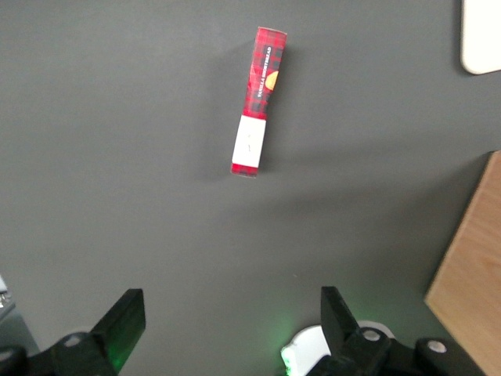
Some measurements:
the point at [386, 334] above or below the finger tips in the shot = Below.
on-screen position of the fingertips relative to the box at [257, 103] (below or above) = Below.
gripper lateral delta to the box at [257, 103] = Right 2 cm.
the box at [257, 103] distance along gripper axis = 30 cm.
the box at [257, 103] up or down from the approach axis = Up.
